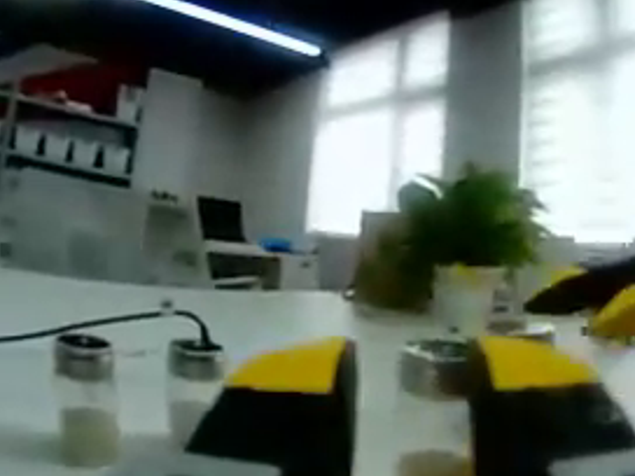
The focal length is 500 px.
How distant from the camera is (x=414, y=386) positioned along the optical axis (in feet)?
0.90

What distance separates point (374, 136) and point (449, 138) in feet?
2.81

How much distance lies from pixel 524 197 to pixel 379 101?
3086mm

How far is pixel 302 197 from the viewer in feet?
15.89

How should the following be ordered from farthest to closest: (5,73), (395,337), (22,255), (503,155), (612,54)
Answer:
(5,73), (503,155), (612,54), (22,255), (395,337)

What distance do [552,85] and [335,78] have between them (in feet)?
8.01

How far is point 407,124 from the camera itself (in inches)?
144.52

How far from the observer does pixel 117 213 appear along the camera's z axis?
1.52 meters

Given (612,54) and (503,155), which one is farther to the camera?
(503,155)

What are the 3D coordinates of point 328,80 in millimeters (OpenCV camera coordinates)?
(85, -1553, 4666)

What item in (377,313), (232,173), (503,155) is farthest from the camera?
(232,173)

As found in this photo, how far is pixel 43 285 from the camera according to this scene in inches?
35.73

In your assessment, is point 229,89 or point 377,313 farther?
point 229,89

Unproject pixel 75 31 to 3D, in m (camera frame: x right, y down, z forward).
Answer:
(-2.793, -2.063, 4.601)

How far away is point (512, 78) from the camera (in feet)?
9.32

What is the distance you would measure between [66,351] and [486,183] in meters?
1.00

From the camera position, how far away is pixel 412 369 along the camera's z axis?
274mm

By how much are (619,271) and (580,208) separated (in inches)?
98.22

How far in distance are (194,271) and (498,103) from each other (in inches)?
84.90

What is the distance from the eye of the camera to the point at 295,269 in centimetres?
328.9

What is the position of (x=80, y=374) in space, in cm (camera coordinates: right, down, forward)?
(-16.5, 10.1, 30.2)

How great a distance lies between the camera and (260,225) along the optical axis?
18.285 ft

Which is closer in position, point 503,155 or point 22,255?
point 22,255
